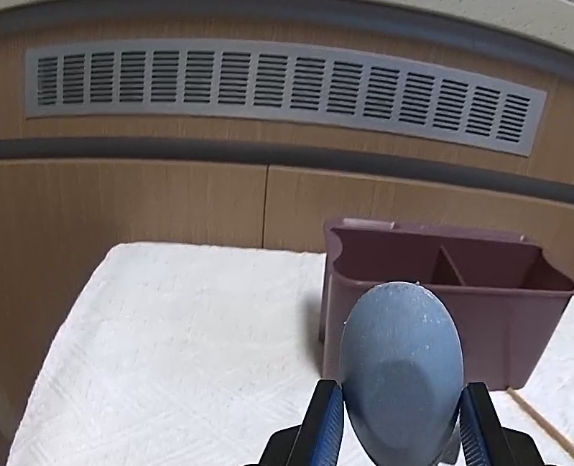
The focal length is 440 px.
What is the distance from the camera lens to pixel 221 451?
0.264 metres

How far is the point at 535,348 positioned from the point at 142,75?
452 mm

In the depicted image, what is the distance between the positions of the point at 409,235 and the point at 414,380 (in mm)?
242

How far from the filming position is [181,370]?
0.329 m

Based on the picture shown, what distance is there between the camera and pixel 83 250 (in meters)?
0.525

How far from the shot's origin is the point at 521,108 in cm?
42.1

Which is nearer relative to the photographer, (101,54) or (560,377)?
(560,377)

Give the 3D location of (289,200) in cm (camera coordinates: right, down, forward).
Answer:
(0.3, -3.5, 48.9)

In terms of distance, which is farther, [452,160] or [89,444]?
[452,160]

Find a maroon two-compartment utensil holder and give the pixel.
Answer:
(455, 306)

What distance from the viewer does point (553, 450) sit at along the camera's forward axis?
0.256m

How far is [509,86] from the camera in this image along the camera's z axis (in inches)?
16.21

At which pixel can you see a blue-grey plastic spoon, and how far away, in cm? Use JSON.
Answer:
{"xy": [401, 364], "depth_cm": 10.7}

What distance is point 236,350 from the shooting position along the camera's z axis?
1.162ft

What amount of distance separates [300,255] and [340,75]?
0.199 m

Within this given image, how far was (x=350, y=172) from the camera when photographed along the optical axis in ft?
1.569

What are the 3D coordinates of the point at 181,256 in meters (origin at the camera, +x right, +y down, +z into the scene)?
(-0.117, 0.024, 0.478)

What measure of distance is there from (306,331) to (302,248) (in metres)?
0.148

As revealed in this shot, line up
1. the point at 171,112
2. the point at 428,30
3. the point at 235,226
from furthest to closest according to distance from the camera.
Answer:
1. the point at 235,226
2. the point at 171,112
3. the point at 428,30
